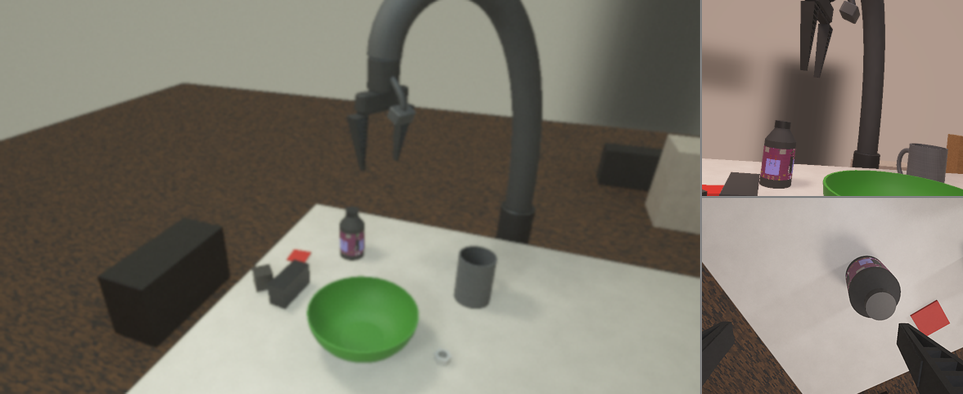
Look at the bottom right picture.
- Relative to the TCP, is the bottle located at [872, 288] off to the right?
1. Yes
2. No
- 1
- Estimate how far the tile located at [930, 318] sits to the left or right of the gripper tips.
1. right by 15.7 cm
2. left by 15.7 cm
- 1
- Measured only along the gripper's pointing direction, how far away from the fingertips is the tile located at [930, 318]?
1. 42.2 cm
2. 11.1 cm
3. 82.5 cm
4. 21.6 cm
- 4
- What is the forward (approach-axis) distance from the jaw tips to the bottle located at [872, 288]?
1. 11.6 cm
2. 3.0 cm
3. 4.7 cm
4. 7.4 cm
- 1
